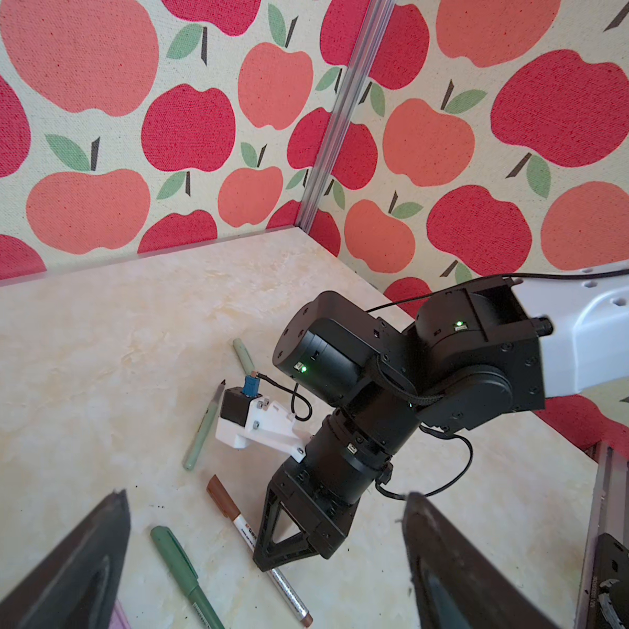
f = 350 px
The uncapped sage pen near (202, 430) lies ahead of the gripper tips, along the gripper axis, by 24 cm.
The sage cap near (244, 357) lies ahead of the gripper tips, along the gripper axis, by 36 cm.
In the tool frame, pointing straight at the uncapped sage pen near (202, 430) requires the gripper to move down.
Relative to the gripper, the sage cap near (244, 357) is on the left.
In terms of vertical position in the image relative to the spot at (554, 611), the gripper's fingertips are further up.
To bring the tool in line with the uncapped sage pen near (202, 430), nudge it left.
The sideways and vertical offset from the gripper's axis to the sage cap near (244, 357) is 2 cm left and 20 cm down.
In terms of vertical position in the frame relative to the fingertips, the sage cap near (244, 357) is further up.
